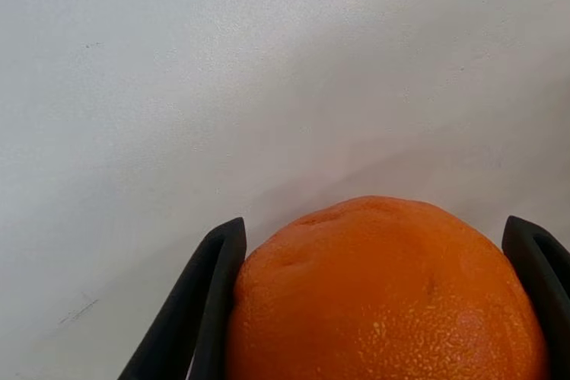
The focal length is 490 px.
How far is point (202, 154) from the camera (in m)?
0.152
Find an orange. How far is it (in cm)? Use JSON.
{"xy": [386, 356], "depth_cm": 7.9}
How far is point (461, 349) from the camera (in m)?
0.080
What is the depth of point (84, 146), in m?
0.150
